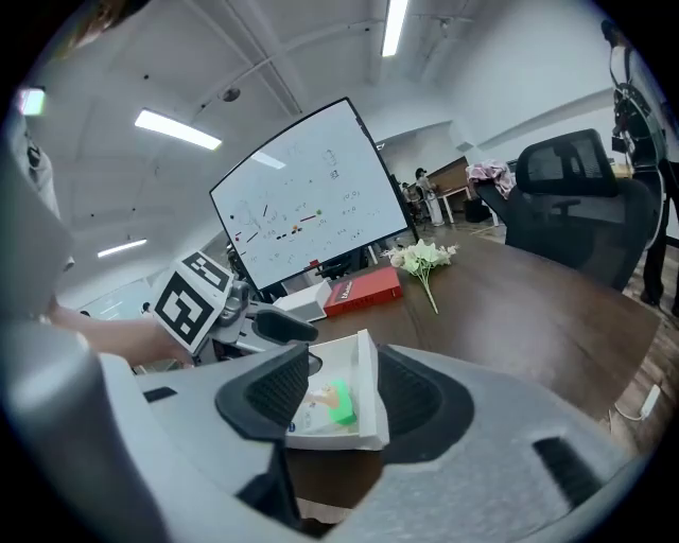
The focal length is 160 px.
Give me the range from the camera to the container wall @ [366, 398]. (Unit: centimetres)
15.3cm

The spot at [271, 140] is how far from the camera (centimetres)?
82.7cm

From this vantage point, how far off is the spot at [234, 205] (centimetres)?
99.5cm

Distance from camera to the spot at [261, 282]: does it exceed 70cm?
yes

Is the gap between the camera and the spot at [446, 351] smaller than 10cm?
no

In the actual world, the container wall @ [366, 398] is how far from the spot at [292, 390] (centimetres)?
12.4cm

